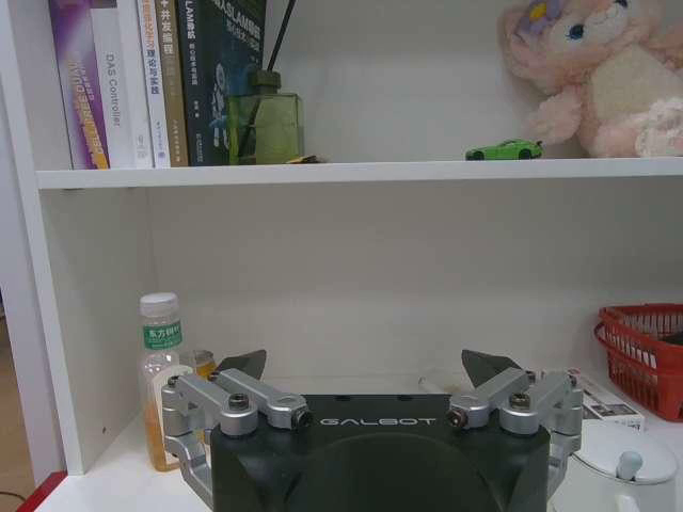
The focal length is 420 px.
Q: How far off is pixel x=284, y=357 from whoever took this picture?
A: about 71.0 centimetres
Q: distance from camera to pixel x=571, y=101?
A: about 55.6 centimetres
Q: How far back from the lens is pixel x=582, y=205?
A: about 66.3 centimetres
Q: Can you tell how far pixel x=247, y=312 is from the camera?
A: about 69.4 centimetres
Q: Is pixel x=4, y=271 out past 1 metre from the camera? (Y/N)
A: N
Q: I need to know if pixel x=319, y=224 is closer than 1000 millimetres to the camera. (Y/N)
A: Y
